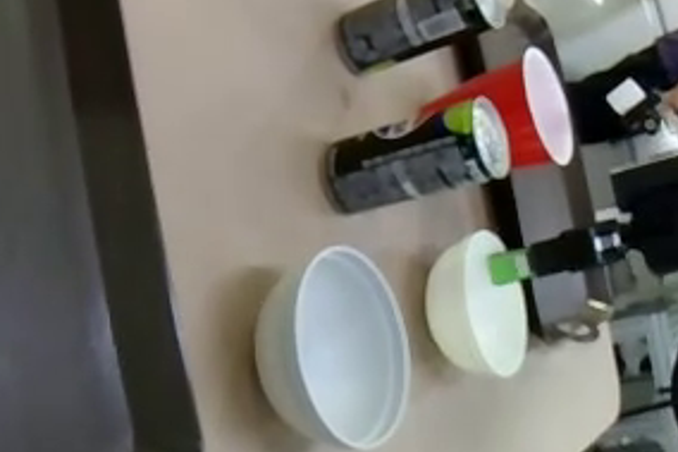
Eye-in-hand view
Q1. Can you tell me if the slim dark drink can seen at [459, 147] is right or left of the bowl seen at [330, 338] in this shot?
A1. right

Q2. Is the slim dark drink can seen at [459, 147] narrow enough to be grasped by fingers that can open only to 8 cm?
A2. yes

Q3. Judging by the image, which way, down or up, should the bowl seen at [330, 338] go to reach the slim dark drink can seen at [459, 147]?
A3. up

